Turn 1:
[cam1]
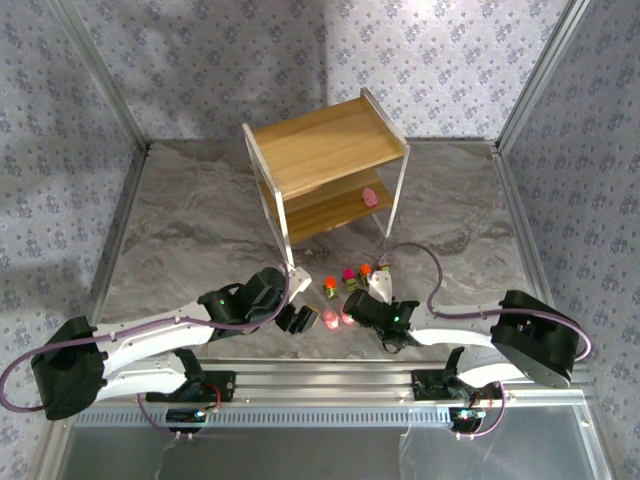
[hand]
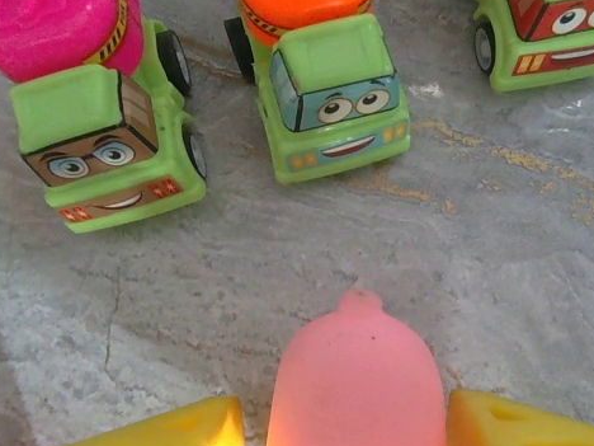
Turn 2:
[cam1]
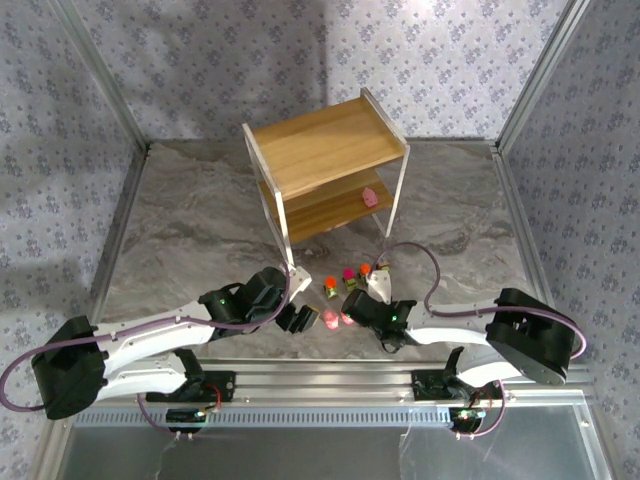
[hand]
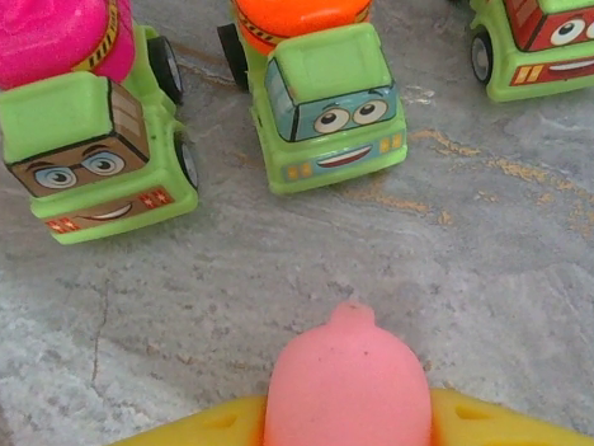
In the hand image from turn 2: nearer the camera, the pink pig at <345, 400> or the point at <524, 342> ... pink pig at <345, 400>
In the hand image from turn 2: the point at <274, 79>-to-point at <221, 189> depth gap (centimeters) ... 2.5
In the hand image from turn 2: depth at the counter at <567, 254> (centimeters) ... 9.9
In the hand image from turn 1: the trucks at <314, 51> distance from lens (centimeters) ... 8.4
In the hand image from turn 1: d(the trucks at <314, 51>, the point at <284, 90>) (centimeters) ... 0.8
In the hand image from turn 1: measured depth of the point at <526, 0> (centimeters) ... 9.0
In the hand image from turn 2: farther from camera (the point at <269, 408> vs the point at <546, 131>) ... point at <546, 131>
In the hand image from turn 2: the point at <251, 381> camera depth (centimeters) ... 9.9
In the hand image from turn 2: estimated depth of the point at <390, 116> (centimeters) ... 9.1
